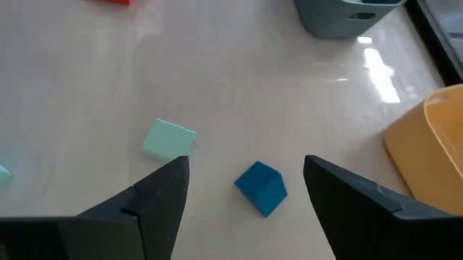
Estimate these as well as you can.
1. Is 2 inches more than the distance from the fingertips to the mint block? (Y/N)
N
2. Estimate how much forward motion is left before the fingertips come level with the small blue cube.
~2.7 inches
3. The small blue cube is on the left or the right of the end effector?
right
